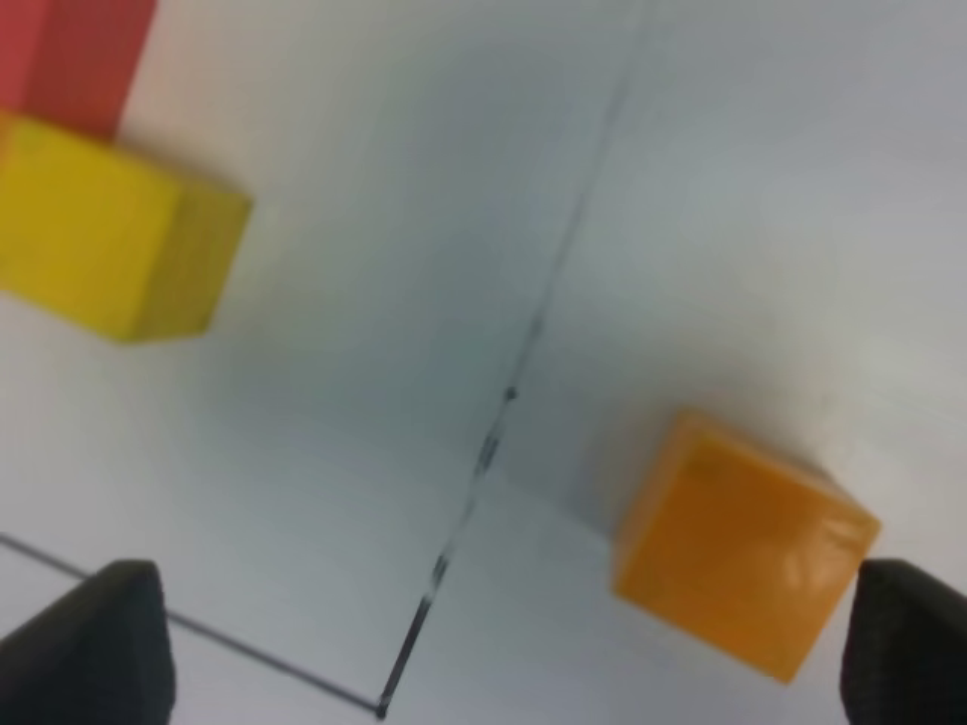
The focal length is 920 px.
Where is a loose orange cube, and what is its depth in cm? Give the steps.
Location: (739, 546)
Edges: (639, 492), (839, 598)
Size in pixels = sqrt((839 - 639)^2 + (598 - 492)^2) = 226 px
Actual size: about 5.1 cm
Depth = focal length * actual size / size in pixels = 920 * 5.1 / 226 = 20.8 cm
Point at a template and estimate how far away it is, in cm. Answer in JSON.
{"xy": [114, 236], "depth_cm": 21.6}
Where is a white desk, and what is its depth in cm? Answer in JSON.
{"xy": [786, 183], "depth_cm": 22.3}
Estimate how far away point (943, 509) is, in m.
0.23
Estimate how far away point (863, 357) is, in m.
0.23
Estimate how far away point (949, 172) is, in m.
0.22
